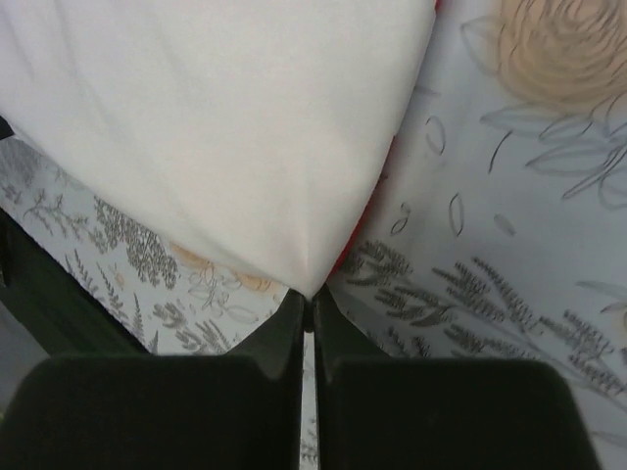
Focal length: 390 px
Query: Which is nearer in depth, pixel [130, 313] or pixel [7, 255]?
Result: pixel [130, 313]
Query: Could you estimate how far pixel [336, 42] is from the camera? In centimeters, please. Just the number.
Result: 11.6
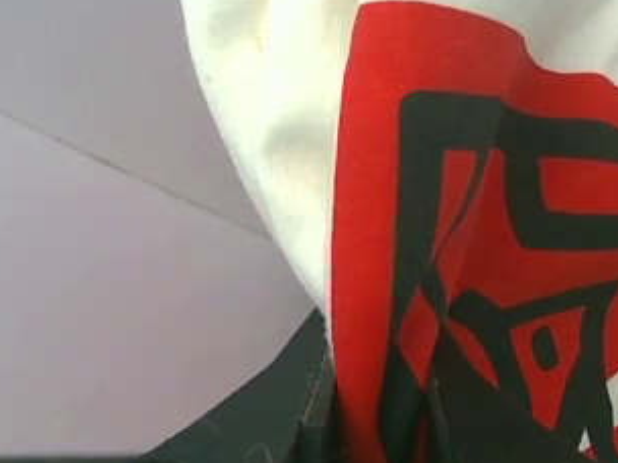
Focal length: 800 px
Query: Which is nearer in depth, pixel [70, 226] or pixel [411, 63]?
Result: pixel [411, 63]
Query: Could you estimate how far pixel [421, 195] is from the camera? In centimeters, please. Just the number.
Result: 10.9
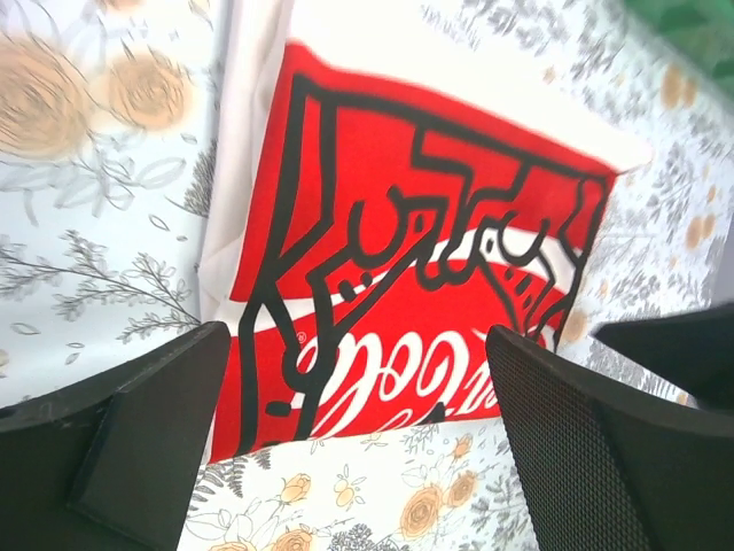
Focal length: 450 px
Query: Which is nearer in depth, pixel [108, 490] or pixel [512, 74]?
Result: pixel [108, 490]
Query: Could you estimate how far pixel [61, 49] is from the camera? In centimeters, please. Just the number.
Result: 15.7
